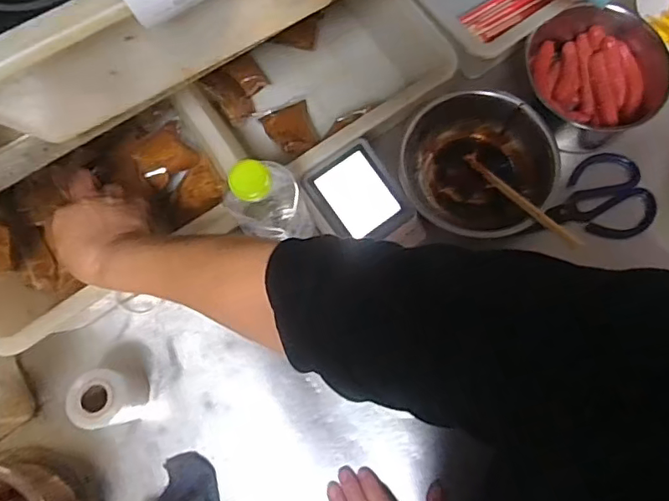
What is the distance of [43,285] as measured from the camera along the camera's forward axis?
0.615 meters

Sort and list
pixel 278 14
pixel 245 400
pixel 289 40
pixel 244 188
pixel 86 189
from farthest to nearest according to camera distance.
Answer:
pixel 289 40, pixel 245 400, pixel 86 189, pixel 244 188, pixel 278 14

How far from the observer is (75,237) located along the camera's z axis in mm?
503

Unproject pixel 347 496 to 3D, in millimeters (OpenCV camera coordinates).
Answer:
(16, 247, 574)

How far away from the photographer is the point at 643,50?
58.7 cm

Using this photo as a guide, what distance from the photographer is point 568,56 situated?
644mm

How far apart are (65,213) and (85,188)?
0.135 ft

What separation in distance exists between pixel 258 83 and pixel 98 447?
458mm

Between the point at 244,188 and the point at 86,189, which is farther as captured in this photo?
the point at 86,189

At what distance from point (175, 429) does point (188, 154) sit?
0.307m

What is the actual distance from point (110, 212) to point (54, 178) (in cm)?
11.0

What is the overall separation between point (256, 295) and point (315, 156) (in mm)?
228

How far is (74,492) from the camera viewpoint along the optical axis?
588mm

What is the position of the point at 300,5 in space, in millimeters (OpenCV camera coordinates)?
(-24, -171, 362)

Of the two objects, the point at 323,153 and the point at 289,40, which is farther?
the point at 289,40

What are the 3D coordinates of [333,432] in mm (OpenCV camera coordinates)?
(2, 191, 596)

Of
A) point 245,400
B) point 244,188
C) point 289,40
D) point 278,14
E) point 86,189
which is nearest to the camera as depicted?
point 278,14

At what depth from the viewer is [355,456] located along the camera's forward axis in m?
0.591

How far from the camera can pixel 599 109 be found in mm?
615

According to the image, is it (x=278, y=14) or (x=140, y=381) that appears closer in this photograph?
(x=278, y=14)

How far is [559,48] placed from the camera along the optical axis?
2.171ft

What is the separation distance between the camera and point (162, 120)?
2.176 feet

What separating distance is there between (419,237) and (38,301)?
1.347ft
